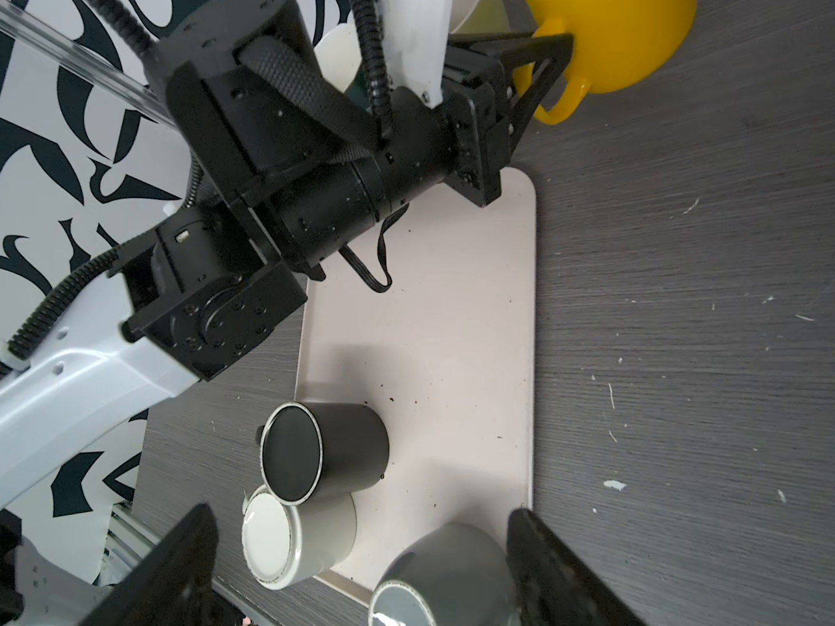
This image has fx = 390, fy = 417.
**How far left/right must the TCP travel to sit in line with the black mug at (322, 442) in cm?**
left 2.8

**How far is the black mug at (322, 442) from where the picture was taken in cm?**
31.7

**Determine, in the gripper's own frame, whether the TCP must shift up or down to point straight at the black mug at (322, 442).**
down

